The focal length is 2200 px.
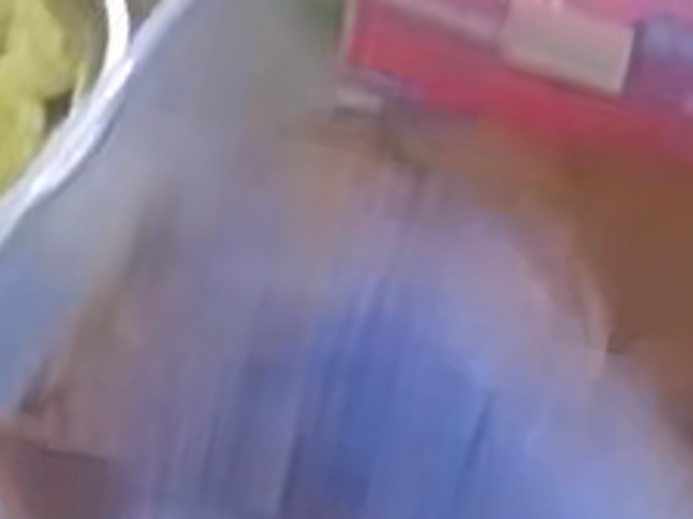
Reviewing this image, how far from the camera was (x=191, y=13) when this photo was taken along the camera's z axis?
0.912 metres

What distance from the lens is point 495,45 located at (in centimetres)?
101.0

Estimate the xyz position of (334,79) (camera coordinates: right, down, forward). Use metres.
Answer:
(-0.006, -0.084, 1.029)

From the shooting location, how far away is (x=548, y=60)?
1000 mm

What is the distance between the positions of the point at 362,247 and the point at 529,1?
16.8 centimetres

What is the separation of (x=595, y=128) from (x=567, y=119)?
0.83 inches

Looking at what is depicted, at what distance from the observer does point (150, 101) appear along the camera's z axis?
90.2cm

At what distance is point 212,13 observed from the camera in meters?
0.924

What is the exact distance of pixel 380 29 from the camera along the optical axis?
102.2cm

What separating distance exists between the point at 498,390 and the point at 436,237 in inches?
23.07

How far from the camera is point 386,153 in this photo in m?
0.981

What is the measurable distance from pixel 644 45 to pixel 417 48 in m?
0.108

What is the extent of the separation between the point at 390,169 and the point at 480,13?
3.74 inches

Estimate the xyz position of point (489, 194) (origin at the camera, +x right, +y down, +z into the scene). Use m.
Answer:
(0.061, -0.028, 0.956)

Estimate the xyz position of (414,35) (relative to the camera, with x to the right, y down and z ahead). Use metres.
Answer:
(0.031, -0.103, 1.020)

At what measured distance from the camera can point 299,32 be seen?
1036 millimetres

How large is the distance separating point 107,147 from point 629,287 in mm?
232

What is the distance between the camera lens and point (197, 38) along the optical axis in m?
0.920
